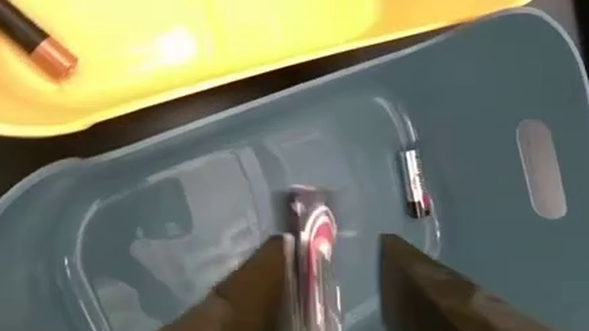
[request] what's the real distance point x=408, y=4 to point x=511, y=185
[reply] 13.2 cm
[request] What's the camera depth reading for point x=576, y=123?
[reply] 23.3 cm
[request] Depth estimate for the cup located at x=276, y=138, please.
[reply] No cup in this image
